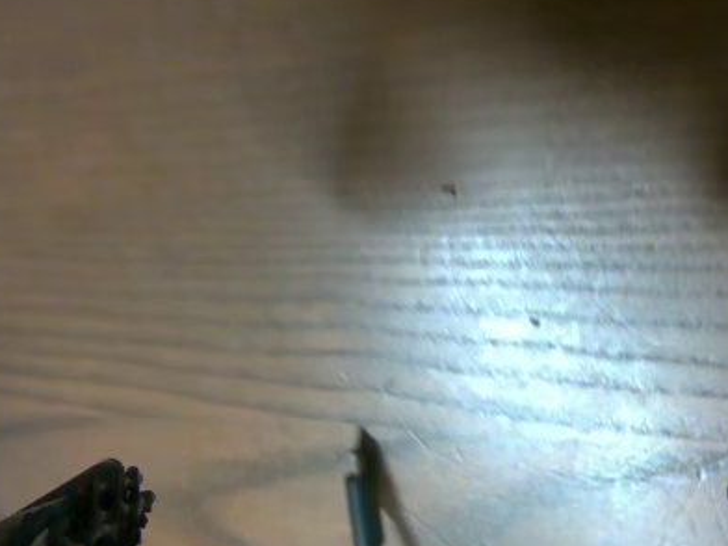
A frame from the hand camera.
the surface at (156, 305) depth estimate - 17.5 centimeters
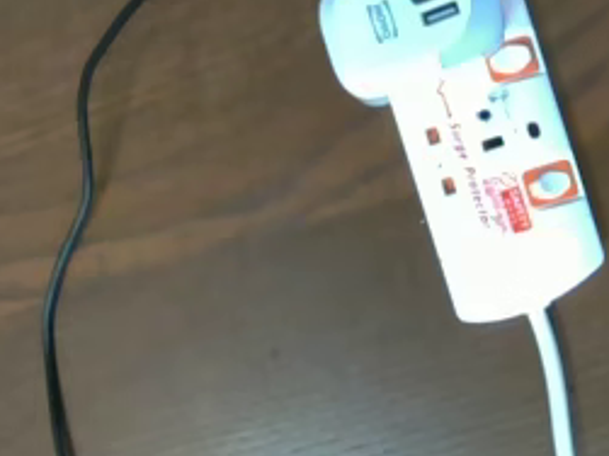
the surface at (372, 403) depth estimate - 36.5 centimeters
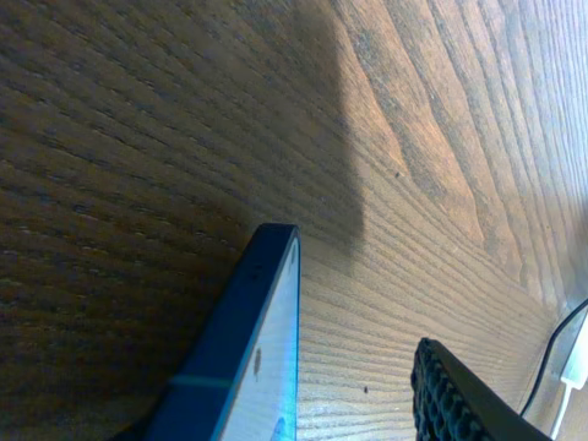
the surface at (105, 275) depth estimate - 7.2 centimeters
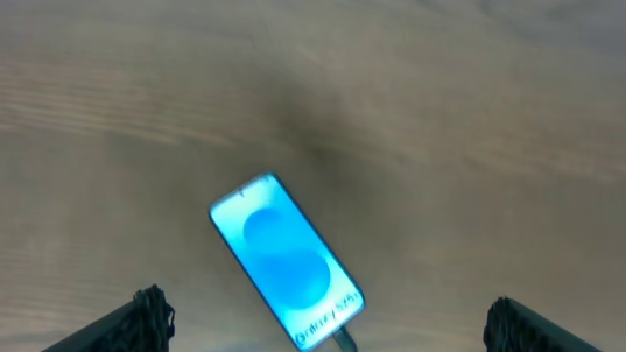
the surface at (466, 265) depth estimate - 37.1 centimeters
